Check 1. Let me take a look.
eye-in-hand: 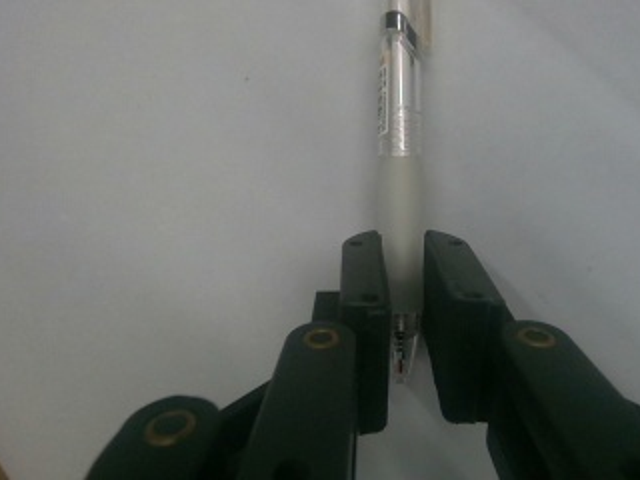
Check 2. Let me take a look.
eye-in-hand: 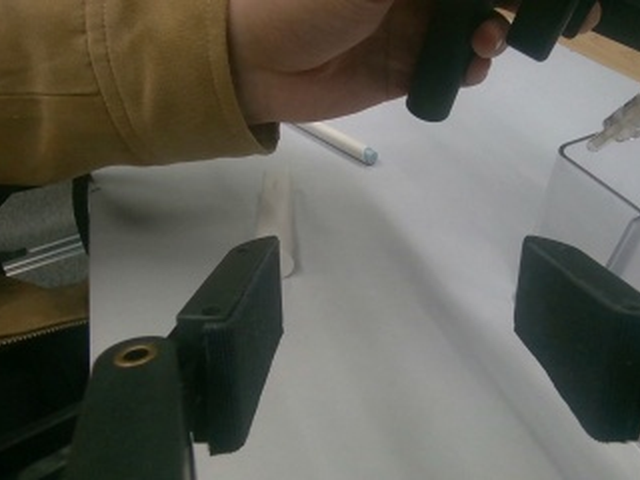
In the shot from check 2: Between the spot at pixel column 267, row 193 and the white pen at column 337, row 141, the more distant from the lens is the white pen at column 337, row 141.
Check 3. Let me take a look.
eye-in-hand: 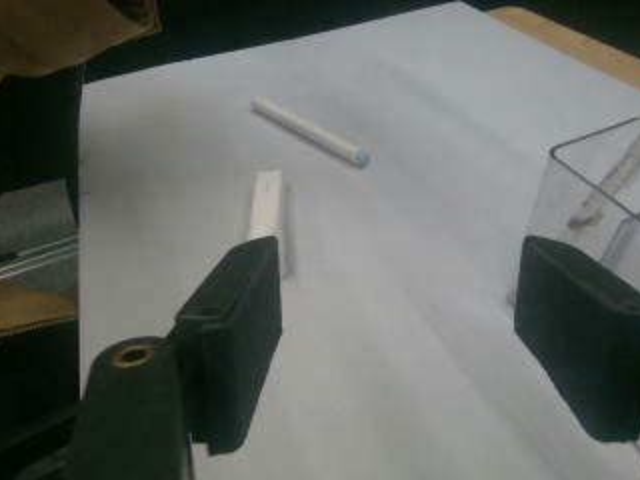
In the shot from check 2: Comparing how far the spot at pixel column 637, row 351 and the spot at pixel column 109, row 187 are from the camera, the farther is the spot at pixel column 109, row 187.
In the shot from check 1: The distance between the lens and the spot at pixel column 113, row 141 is 12.9 cm.
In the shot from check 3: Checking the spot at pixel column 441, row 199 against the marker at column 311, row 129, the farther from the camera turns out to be the marker at column 311, row 129.
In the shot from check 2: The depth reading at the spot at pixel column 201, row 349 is 7.1 cm.
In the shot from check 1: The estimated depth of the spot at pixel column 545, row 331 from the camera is 6.6 cm.
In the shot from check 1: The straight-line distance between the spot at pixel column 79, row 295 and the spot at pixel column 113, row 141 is 4.4 cm.
